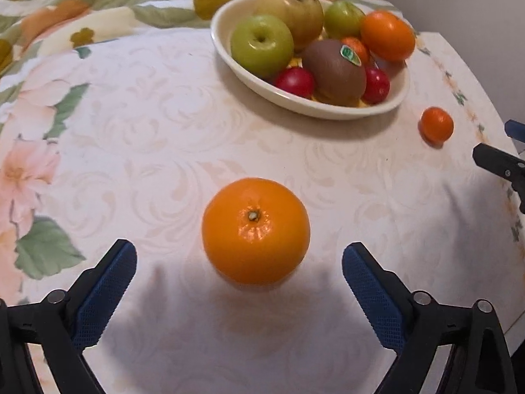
> Were the kiwi swapped with the small orange located at column 436, row 125, would the kiwi move toward the right side of the frame?
yes
> Taking the top-left corner as the origin, which would have the minimum y pixel coordinate, the large orange located at column 255, row 231 or the kiwi?
the kiwi
> Which of the large orange located at column 255, row 231 or the kiwi could the wrist camera touch with a shorter straight move?
the large orange
> The arm nudges the small orange located at column 436, row 125 directly toward the kiwi. In which image direction does the small orange located at column 436, row 125 move, left or right?
left
> Moving sideways, through which edge could the cream bowl located at column 389, row 108 leave the frame after the shorter trip: right or left?
right
